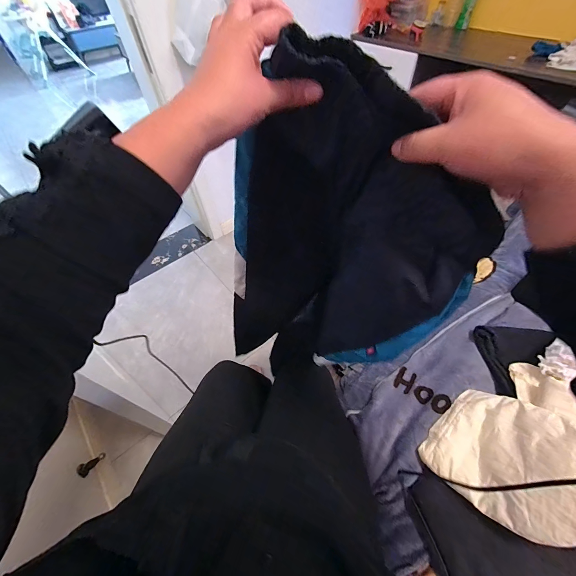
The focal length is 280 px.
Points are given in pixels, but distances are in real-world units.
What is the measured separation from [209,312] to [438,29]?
1.947 metres

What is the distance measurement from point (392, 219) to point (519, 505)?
48.5cm

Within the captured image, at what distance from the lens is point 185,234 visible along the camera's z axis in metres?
1.754

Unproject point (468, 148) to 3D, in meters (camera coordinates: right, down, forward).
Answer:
(0.128, -0.099, 0.198)

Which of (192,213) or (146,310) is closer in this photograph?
(146,310)

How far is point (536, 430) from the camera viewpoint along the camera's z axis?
1.487ft

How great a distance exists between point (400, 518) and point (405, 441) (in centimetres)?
12.6

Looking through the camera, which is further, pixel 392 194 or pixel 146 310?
pixel 146 310

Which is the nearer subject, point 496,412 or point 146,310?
point 496,412

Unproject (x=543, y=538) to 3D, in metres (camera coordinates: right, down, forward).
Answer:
(0.350, 0.344, 0.382)

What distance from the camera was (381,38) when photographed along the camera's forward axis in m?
1.465

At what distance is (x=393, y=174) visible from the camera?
0.263m

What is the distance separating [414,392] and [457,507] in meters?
0.208

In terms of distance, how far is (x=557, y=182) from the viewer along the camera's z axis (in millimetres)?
176

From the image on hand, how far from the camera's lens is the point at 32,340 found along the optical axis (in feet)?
0.647

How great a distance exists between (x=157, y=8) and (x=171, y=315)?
121.2cm

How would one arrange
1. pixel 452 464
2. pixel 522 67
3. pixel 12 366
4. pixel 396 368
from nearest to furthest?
1. pixel 12 366
2. pixel 452 464
3. pixel 396 368
4. pixel 522 67

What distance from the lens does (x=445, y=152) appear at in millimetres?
209

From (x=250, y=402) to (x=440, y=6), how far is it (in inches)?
82.55

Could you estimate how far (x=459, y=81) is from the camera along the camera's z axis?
0.671 ft

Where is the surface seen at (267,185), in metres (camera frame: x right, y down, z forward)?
(-0.030, -0.149, 0.403)

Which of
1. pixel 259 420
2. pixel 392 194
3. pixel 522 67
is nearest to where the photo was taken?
pixel 392 194

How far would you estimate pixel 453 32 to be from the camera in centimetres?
147.5
